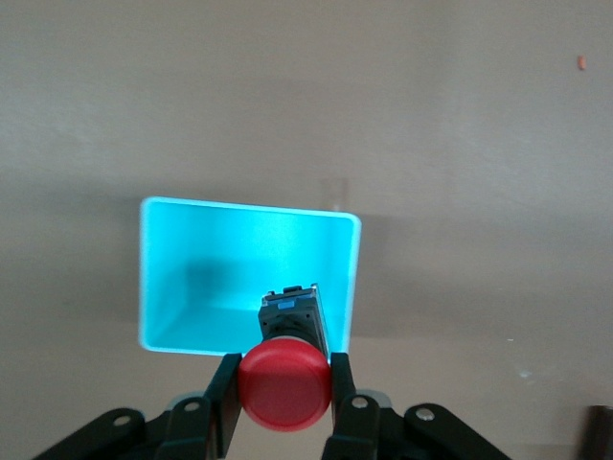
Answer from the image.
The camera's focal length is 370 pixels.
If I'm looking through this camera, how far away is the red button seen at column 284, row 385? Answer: 5.5 inches from the camera.
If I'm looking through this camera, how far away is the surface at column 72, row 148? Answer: 11.8 inches from the camera.
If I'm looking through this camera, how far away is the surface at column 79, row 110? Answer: 11.7 inches from the camera.
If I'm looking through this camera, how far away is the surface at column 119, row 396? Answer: 13.2 inches from the camera.
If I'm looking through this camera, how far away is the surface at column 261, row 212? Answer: 12.3 inches from the camera.
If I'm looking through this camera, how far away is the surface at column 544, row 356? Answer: 13.4 inches from the camera.
